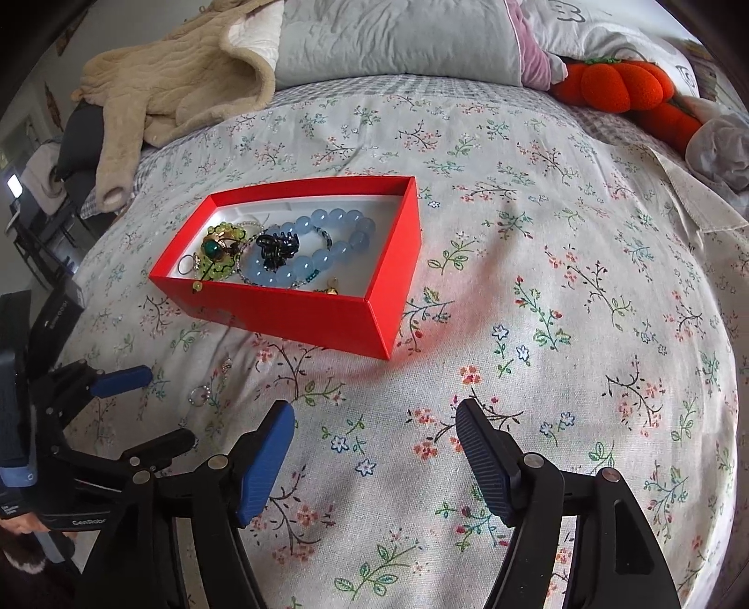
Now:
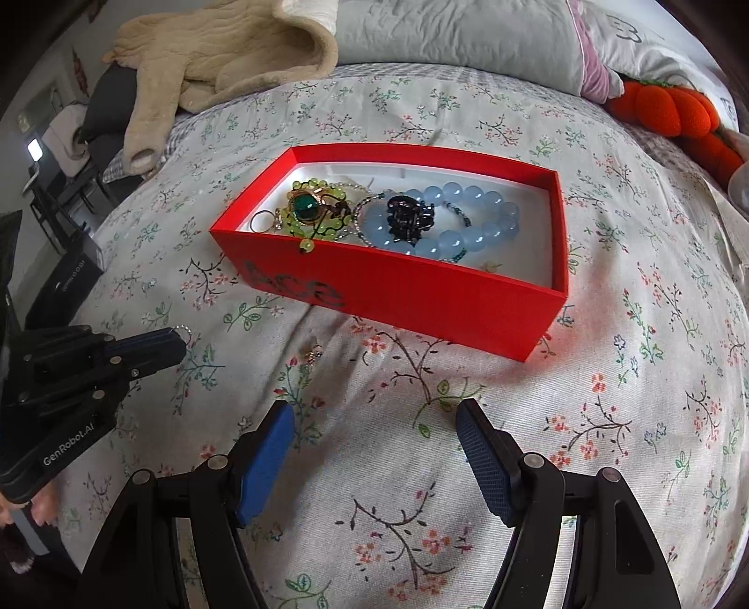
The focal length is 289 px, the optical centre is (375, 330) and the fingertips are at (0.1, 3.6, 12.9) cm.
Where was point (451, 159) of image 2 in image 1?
[327, 186]
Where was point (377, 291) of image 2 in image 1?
[254, 313]
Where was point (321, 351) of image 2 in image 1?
[230, 363]
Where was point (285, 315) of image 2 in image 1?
[210, 336]
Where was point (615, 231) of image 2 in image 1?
[519, 218]
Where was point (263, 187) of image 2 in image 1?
[188, 234]
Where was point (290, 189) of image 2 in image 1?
[206, 234]
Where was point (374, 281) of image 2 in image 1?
[248, 306]
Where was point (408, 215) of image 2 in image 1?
[271, 248]
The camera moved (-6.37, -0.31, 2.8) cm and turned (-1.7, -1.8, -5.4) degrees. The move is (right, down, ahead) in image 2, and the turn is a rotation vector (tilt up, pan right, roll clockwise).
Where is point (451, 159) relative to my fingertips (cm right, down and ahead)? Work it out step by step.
Match in image 1: (327, 186)
Lens distortion: too large to triangulate
Depth ≈ 14.1 cm
Right of the camera ≈ 4.4 cm
Down from the camera ≈ -9.8 cm
Offset = (right, down, depth) − fingertips = (4.4, -9.8, 14.1) − (0.1, 3.6, 12.9) = (4.3, -13.4, 1.2) cm
Between the fingers? no
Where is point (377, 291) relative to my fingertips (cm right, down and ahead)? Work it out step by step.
Match in image 1: (254, 313)
Lens distortion: too large to triangulate
Depth ≈ 12.9 cm
Right of the camera = (x − centre x) × depth ÷ focal length = (377 − 375) × 12.9 ÷ 289 = 0.1 cm
Down from the camera = (y − centre y) × depth ÷ focal length = (291 − 330) × 12.9 ÷ 289 = -1.7 cm
Offset = (right, down, depth) − fingertips = (0.1, -1.7, 12.9) − (0.1, 3.6, 12.9) = (0.0, -5.3, 0.0) cm
Between the fingers? no
